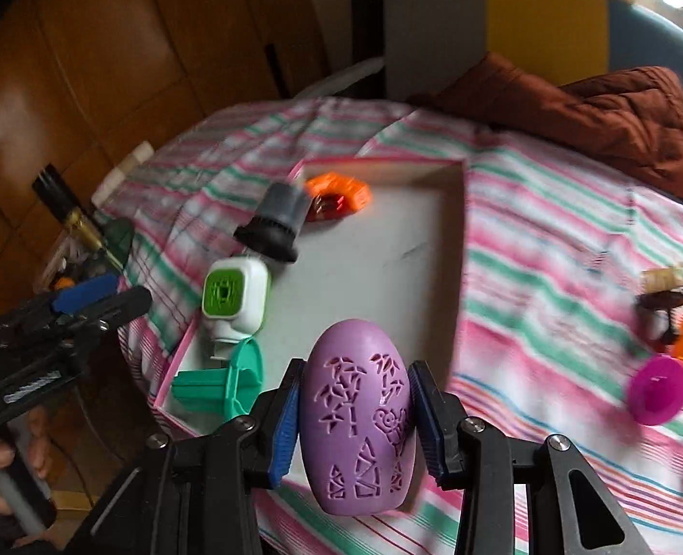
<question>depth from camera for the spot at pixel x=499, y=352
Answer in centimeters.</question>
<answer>16.9 cm.</answer>
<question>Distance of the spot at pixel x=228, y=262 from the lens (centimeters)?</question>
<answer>20.8 cm.</answer>
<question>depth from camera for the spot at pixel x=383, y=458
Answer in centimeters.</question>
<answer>8.2 cm.</answer>
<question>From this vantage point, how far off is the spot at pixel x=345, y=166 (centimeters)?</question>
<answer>31.3 cm.</answer>
